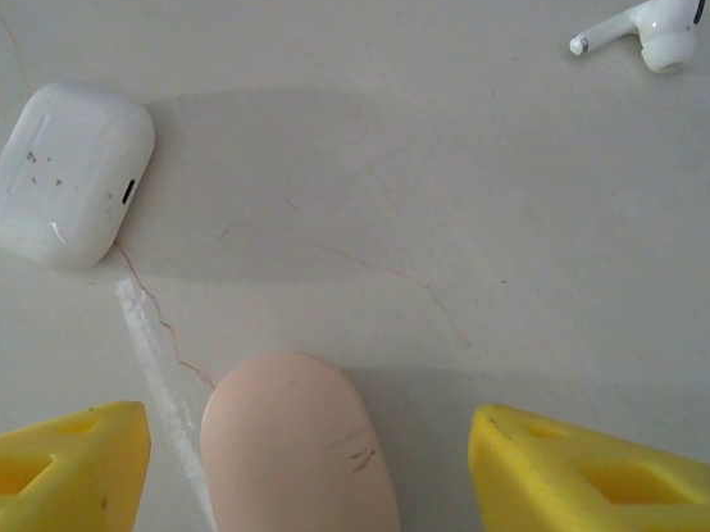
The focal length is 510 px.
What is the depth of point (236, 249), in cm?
15.4
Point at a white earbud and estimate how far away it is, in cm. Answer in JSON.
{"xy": [667, 19], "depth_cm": 13.6}
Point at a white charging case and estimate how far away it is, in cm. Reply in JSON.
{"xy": [57, 195], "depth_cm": 15.0}
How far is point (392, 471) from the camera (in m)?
0.13
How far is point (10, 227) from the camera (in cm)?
15.0
